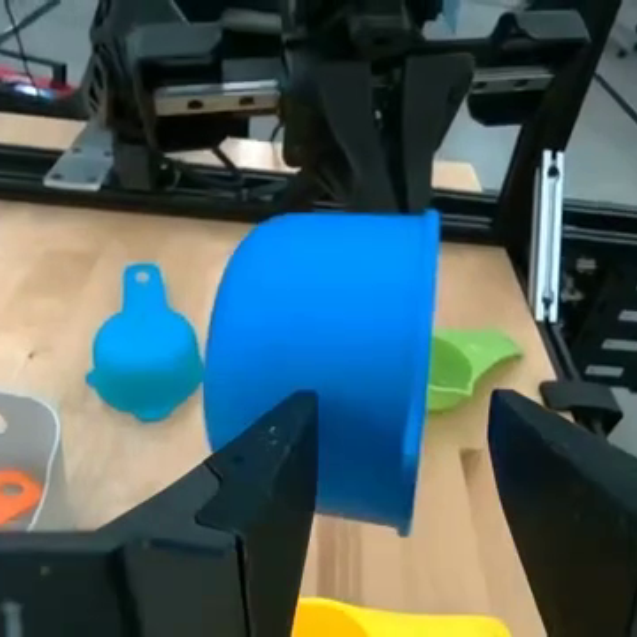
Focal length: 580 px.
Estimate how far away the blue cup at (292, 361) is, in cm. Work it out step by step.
True span ≈ 4.8 cm
Edges: (208, 354), (426, 374)
Span in pixels = sqrt((426 - 208)^2 + (374 - 354)^2) = 219 px
Depth = focal length * true span / span in pixels = 580 * 4.8 / 219 = 12.7 cm
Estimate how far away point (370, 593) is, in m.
0.299
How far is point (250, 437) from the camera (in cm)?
8.4
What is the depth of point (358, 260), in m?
0.127
